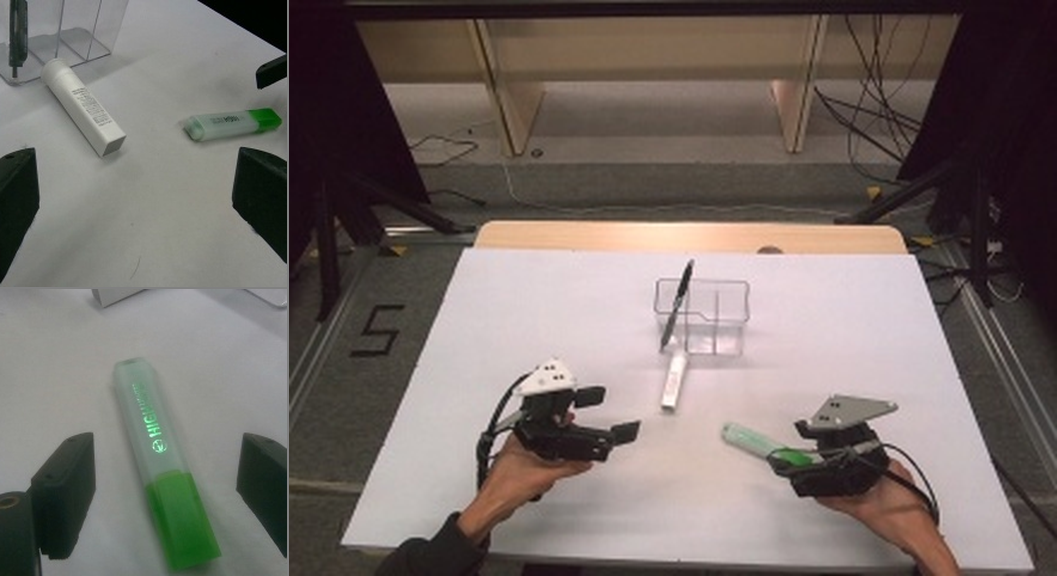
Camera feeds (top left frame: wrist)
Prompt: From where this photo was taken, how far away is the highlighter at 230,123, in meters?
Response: approximately 0.243 m

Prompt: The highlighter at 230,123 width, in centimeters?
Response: approximately 2.4 cm

